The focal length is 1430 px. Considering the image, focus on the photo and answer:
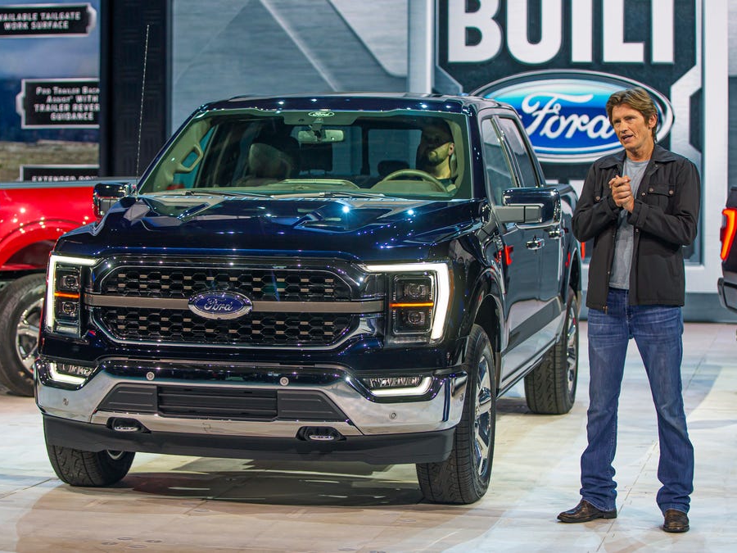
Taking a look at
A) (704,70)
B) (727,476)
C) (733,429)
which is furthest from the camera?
(704,70)

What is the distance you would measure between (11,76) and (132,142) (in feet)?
4.93

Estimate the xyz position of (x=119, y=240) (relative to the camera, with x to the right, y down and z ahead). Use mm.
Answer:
(-1016, -147, 5815)

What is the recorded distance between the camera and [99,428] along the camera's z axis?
18.9ft

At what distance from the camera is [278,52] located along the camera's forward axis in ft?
48.9

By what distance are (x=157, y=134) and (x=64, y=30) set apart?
1.47m

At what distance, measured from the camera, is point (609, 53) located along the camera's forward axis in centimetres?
1437

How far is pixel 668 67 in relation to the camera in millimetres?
14271

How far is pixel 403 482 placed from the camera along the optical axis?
669 cm

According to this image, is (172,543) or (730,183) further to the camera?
(730,183)

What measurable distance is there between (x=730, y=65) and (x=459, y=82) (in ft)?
8.75

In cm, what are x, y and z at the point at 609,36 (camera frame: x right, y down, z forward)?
(241, -240, 1437)

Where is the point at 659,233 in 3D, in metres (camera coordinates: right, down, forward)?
(1.12, -0.17, 5.55)

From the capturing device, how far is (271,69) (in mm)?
14900

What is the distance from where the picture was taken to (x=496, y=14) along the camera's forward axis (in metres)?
14.5

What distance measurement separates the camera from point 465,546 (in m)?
5.43

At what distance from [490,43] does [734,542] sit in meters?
9.64

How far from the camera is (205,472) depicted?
693cm

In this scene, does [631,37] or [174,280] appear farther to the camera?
[631,37]

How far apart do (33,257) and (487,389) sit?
4464 mm

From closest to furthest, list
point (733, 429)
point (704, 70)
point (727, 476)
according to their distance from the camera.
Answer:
point (727, 476), point (733, 429), point (704, 70)

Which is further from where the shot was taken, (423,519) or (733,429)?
(733,429)

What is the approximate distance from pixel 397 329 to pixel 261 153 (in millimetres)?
1832
